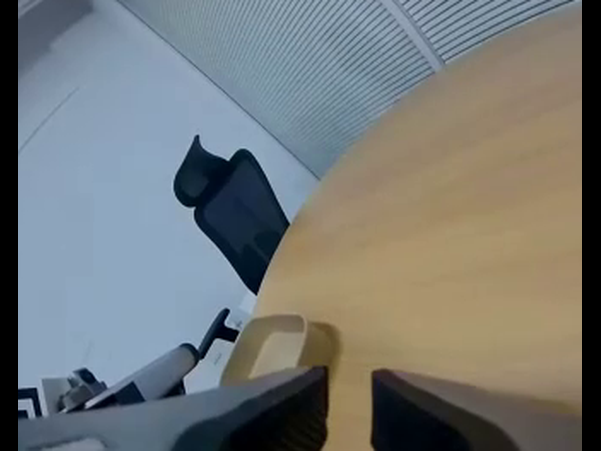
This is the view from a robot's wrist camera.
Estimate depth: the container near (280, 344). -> It's about 38.1 cm away.
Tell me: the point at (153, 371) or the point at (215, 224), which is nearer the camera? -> That would be the point at (153, 371).
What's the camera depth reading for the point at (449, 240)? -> Estimated at 25.2 cm.
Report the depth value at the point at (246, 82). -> 153.3 cm or so.
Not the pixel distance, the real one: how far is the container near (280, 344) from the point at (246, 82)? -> They're about 160.3 cm apart.
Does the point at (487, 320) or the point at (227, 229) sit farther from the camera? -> The point at (227, 229) sits farther back.
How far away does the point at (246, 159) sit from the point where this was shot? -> Around 95.8 cm.
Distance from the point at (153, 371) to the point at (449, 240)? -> 32.7 cm or so.
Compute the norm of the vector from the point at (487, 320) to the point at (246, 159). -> Around 92.3 cm.
